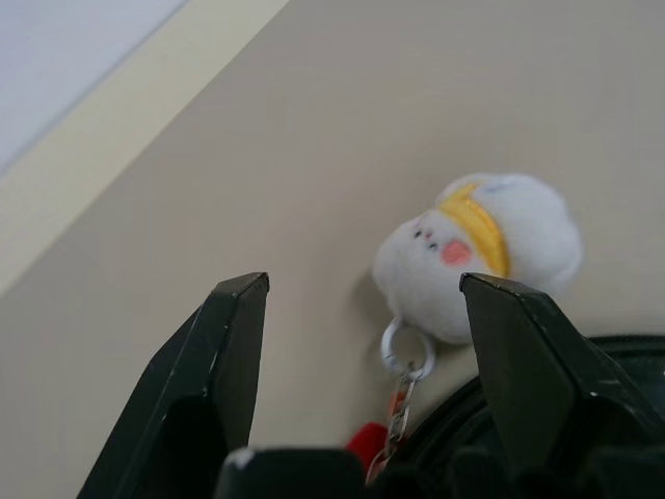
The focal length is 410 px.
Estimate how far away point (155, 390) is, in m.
0.062
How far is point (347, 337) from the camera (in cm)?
16.2
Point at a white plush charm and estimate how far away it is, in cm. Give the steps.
Pixel: (502, 226)
Edge pixels: (387, 302), (565, 204)
Apparent span = √((565 − 387)² + (302 − 204)²) = 203 px
True span ≈ 7.3 cm
Distance from the camera = focal length × true span / apparent span = 410 × 7.3 / 203 = 14.7 cm
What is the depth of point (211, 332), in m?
0.070
